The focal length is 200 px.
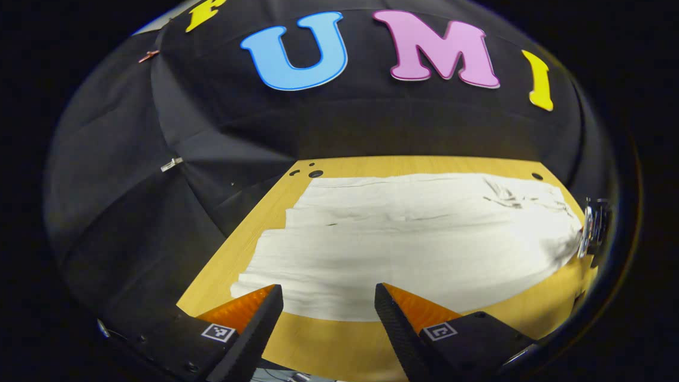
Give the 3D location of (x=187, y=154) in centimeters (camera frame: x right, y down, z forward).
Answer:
(-63.5, -18.9, 60.6)

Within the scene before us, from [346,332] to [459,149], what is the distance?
0.711m

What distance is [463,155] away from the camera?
0.611 metres

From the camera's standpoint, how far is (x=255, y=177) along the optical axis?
79.9 centimetres

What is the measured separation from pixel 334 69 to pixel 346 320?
0.672 metres

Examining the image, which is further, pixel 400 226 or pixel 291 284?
pixel 400 226

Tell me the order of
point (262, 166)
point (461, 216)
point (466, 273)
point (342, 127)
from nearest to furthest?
point (466, 273)
point (461, 216)
point (342, 127)
point (262, 166)

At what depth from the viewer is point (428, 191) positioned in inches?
19.07

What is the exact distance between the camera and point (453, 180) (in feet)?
1.661

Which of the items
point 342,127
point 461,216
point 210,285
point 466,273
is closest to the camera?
point 466,273

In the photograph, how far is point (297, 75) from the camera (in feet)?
1.579

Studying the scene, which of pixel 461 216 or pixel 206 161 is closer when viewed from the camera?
pixel 461 216

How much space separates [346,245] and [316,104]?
1.639 ft

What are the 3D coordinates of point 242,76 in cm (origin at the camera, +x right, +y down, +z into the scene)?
(-32.1, -45.6, 48.4)

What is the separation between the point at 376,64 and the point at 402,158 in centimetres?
39.3

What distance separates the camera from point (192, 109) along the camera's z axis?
0.554m

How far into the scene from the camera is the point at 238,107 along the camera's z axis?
588mm

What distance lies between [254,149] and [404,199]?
2.081 ft

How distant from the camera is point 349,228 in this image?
1.372ft

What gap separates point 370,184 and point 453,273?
14.29 inches

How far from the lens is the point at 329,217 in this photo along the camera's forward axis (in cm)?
46.5

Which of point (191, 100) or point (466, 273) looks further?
point (191, 100)

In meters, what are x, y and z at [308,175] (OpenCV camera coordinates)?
(-0.113, -0.064, 0.694)
